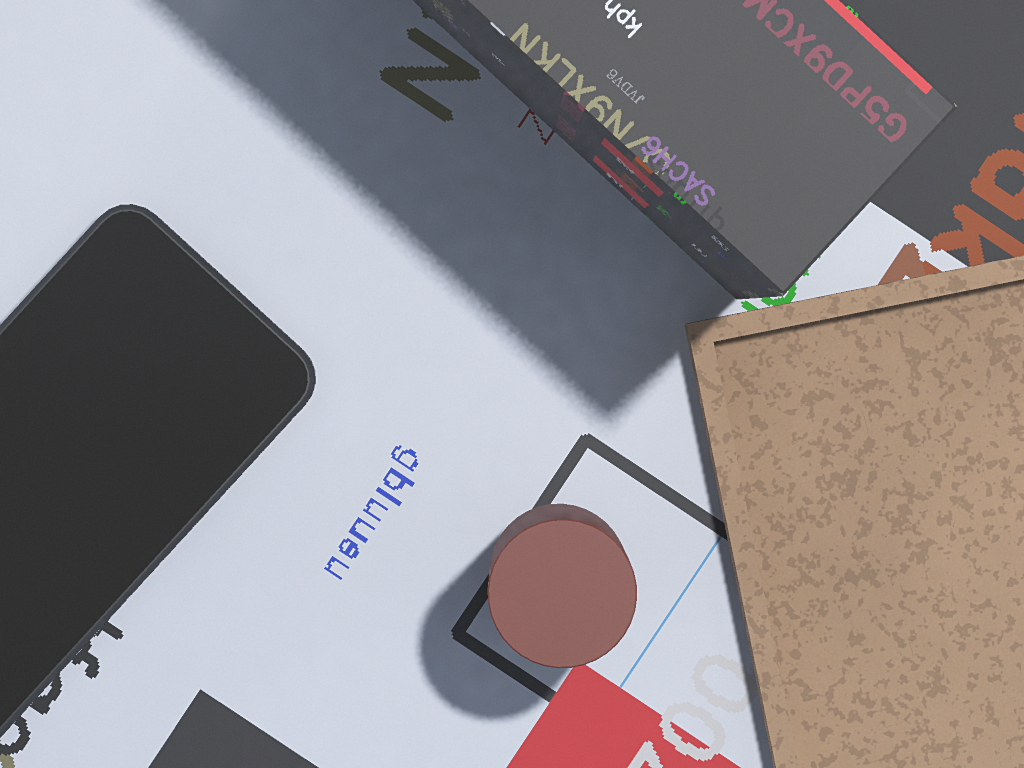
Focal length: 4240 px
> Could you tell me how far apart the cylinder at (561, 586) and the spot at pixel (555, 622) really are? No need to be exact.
9 millimetres
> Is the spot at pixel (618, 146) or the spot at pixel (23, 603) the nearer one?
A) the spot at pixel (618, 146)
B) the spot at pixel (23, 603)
A) the spot at pixel (618, 146)
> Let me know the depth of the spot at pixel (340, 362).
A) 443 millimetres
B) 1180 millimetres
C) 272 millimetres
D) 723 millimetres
B) 1180 millimetres
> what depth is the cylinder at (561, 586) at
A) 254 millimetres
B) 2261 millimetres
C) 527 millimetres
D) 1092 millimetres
D) 1092 millimetres
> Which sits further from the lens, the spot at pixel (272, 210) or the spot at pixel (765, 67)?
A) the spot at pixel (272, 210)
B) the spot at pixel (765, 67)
A) the spot at pixel (272, 210)
